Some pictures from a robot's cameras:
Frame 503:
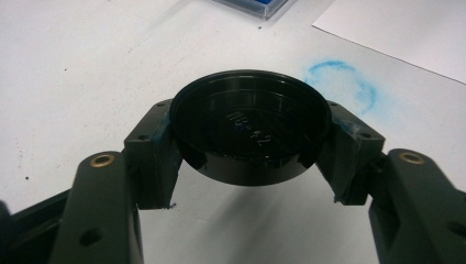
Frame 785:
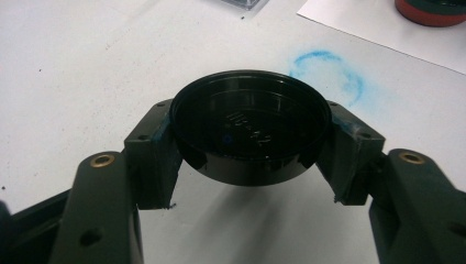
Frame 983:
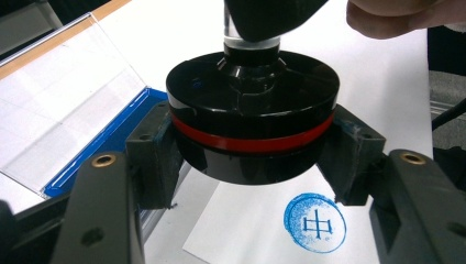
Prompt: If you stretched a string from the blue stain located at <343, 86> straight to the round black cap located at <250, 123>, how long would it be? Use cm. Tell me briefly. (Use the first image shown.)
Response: 9.0cm or so.

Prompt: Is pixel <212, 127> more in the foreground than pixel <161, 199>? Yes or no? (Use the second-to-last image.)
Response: No.

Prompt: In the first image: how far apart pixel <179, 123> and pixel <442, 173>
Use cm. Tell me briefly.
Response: Around 8.6cm.

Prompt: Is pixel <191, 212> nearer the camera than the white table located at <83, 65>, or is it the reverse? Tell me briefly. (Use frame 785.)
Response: The nearer one is pixel <191, 212>.

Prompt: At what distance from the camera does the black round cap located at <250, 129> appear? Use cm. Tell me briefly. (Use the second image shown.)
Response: That's 10.2cm.

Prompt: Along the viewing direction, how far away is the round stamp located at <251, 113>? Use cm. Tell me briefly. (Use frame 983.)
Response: Estimated at 6.8cm.

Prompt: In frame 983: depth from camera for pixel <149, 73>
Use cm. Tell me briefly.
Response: The depth is 30.3cm.

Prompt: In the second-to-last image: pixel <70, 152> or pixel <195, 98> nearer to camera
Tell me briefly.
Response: pixel <195, 98>

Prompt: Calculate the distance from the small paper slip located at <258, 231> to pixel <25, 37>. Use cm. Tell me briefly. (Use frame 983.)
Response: About 187.3cm apart.

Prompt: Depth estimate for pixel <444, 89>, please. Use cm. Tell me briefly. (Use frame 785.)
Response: Pixel <444, 89> sits about 14.0cm away.

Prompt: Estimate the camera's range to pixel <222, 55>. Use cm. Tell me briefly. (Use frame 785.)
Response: Around 17.3cm.

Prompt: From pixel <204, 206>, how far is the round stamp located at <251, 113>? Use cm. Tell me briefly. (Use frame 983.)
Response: 13.3cm

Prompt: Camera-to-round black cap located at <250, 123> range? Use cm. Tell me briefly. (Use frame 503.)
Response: 10.5cm from the camera.

